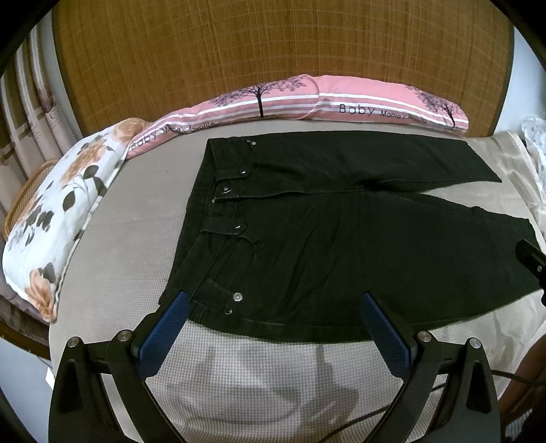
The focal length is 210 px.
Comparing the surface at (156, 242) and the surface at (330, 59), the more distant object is the surface at (330, 59).
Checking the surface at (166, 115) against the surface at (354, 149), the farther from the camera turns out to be the surface at (166, 115).
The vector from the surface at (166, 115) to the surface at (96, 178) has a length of 10.1 inches.
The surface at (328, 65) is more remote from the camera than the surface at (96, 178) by 4.8 inches.
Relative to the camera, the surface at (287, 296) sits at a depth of 8.3 inches.
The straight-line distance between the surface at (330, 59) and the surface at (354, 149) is 14.8 inches.
